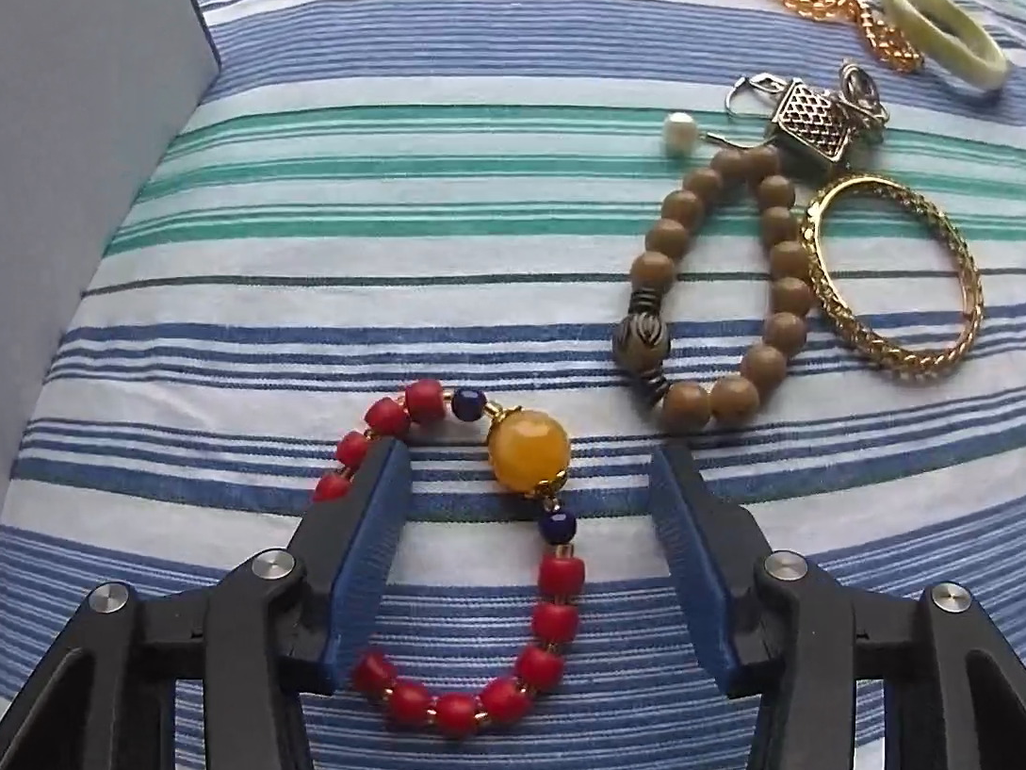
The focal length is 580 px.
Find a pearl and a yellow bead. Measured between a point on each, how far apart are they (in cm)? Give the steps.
Pearl: at (682, 134), depth: about 16.0 cm
Yellow bead: at (530, 445), depth: about 11.3 cm
Offset in the image plane: about 8.9 cm
Depth offset = 16.0 - 11.3 = 4.7 cm
Total distance = sqrt(offset in the image plane^2 + depth offset^2) = sqrt(8.9^2 + 4.7^2) = 10.1 cm
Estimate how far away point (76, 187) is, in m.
0.128
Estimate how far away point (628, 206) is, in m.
0.154
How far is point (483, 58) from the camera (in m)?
0.182
